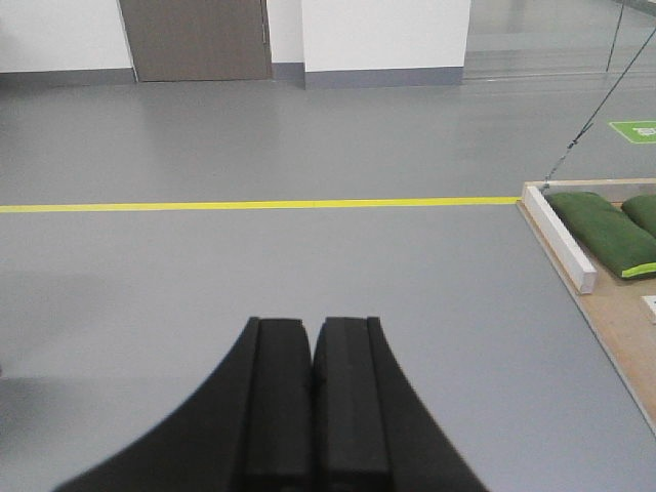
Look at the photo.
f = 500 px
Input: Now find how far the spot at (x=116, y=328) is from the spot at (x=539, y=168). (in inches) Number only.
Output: 67.3
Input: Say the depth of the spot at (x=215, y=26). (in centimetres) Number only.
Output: 326.7
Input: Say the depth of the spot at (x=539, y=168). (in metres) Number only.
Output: 2.103
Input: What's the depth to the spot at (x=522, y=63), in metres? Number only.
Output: 3.257
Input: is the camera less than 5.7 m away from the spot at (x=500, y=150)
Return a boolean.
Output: True
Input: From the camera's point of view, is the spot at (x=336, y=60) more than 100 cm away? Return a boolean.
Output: True
